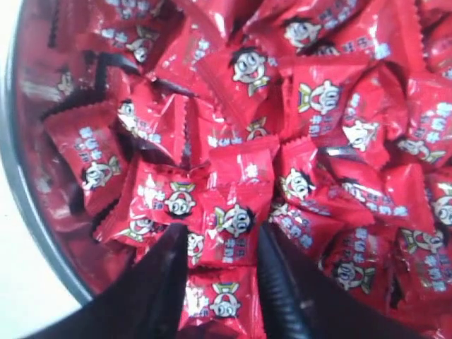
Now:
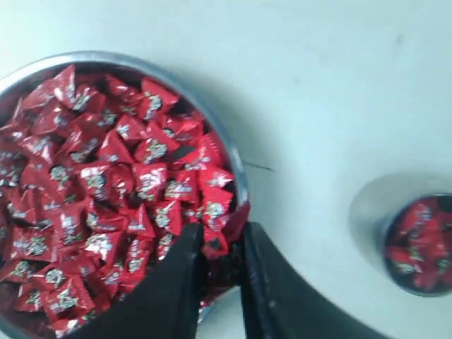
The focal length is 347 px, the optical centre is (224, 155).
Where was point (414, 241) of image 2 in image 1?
out of view
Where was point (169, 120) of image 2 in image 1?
out of view
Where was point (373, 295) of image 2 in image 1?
out of view
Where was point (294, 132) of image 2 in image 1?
out of view
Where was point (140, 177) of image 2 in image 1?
[426, 108]
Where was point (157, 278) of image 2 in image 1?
on the gripper
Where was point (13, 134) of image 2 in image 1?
out of view
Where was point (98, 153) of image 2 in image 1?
[346, 33]
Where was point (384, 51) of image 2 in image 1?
out of view
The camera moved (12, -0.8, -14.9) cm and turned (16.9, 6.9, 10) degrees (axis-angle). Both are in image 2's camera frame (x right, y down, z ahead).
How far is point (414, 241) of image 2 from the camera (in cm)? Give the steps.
In image 1: out of view, so can't triangulate
Depth ≈ 22.0 cm
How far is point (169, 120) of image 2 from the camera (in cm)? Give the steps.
In image 1: out of view, so can't triangulate
Depth ≈ 26.8 cm
